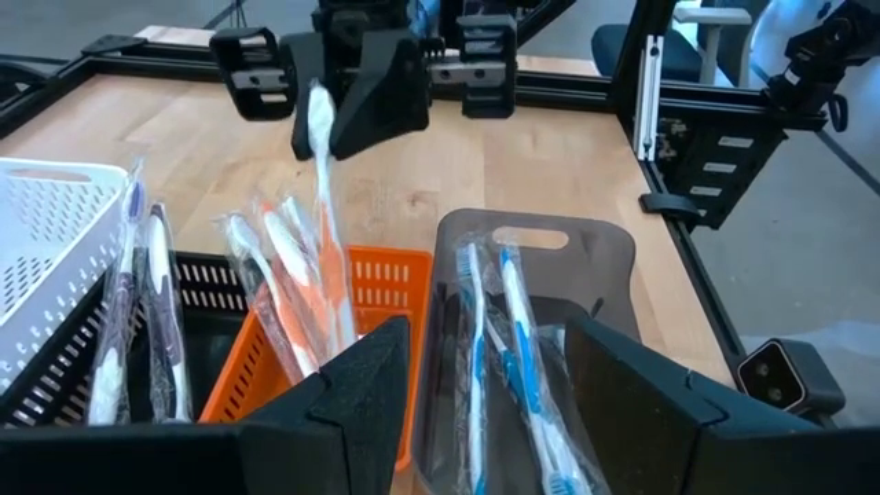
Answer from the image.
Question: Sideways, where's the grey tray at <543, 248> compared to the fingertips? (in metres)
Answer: 0.065 metres right

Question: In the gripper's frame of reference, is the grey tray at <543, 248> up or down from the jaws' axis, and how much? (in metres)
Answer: 0.057 metres down

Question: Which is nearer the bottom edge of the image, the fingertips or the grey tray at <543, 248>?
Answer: the fingertips

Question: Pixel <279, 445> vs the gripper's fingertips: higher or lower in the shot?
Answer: lower

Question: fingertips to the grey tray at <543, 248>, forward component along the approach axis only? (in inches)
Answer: 8.8 inches

